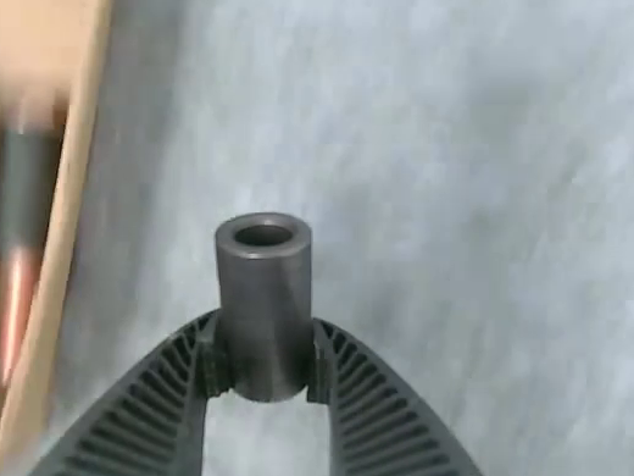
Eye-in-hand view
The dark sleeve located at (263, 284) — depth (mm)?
approx. 102 millimeters
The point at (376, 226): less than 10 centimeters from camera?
nope
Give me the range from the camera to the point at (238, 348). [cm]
approx. 11.0 centimeters
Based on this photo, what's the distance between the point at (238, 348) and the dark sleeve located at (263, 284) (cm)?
approx. 1.7 centimeters
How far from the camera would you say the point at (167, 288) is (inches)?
approx. 6.6 inches
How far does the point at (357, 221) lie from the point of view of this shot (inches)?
approx. 7.1 inches
